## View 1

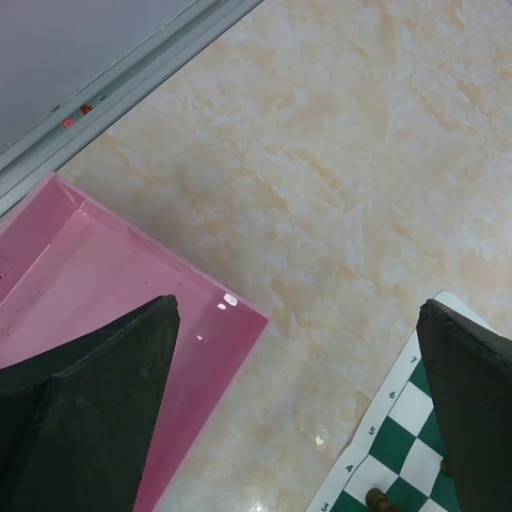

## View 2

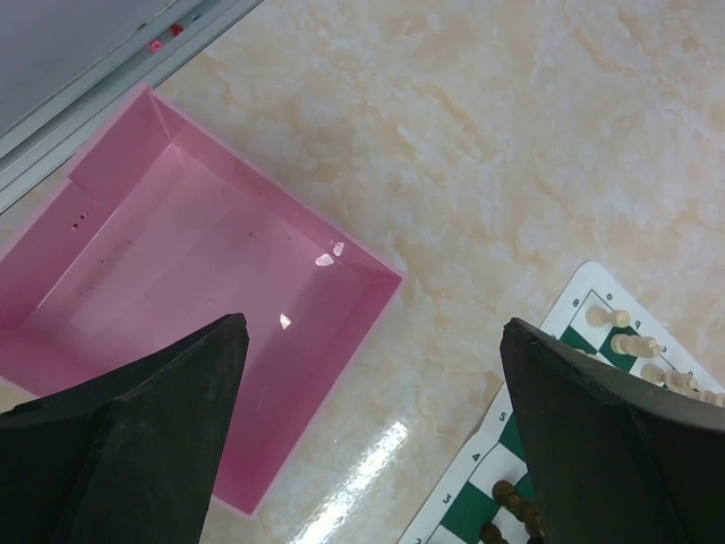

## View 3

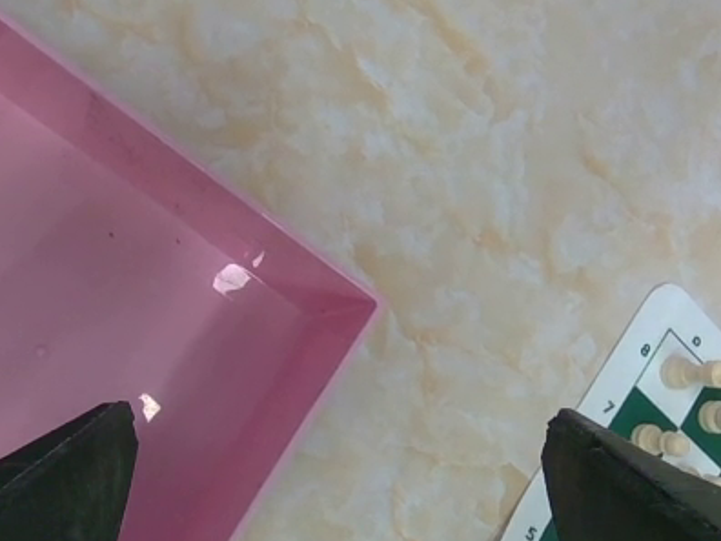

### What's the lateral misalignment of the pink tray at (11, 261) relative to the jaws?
4.7 inches left

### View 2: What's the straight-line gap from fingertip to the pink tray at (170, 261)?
7.1 inches

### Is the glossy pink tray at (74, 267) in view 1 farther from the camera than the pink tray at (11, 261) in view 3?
yes

